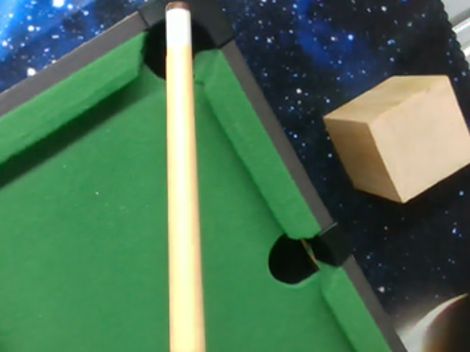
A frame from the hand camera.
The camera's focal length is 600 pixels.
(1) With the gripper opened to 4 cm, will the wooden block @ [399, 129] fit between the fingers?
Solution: no
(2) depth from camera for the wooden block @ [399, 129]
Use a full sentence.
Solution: The image puts the wooden block @ [399, 129] at a depth of 35.9 cm.
